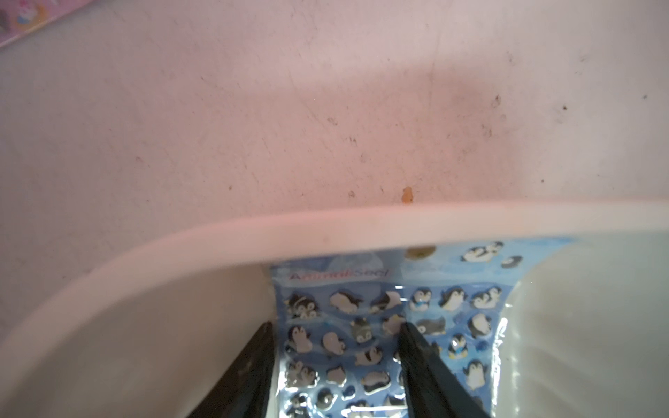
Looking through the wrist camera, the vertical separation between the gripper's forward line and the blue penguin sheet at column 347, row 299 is 2 cm up.
